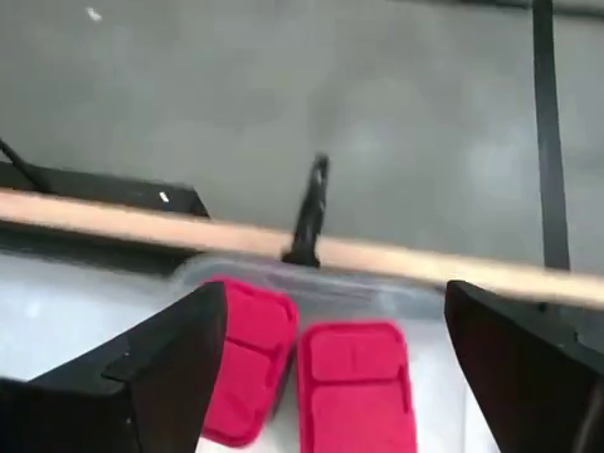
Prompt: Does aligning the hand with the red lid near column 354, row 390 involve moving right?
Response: yes

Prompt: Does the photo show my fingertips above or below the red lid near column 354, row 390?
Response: above

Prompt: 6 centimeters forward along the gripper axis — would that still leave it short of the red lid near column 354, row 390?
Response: no

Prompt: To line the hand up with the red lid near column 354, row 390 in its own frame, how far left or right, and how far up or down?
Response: right: 1.1 centimeters / down: 6.7 centimeters

